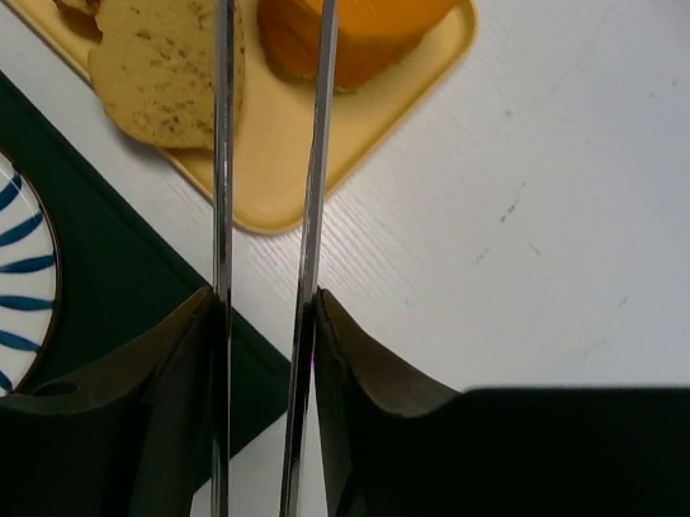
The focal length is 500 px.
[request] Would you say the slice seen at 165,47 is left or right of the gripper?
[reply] left
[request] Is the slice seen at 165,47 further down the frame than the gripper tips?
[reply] no
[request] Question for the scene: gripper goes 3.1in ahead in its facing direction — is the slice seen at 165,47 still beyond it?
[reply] yes
